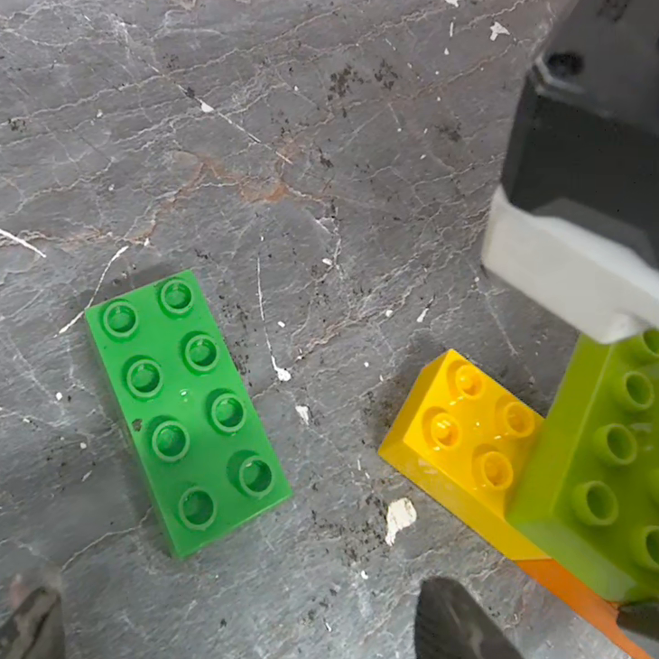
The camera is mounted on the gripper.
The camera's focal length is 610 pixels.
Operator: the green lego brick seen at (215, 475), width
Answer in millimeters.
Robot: 31 millimeters.
